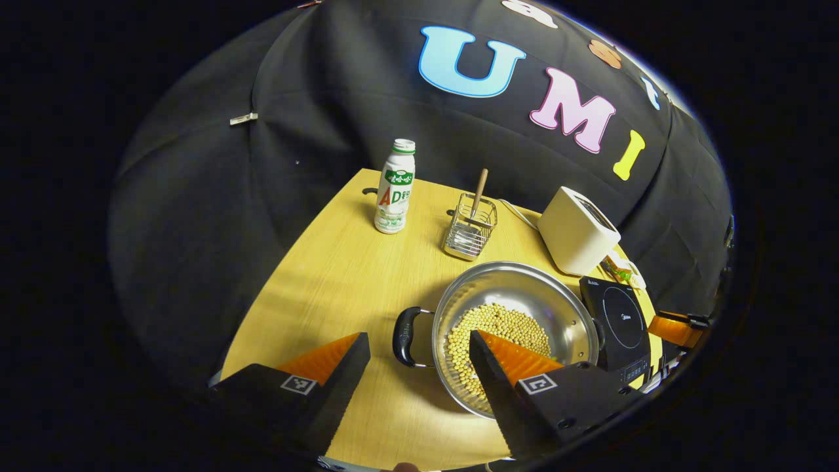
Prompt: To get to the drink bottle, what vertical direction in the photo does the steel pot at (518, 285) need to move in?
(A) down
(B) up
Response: (B) up

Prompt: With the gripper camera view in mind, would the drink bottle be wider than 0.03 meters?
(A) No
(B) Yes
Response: (B) Yes

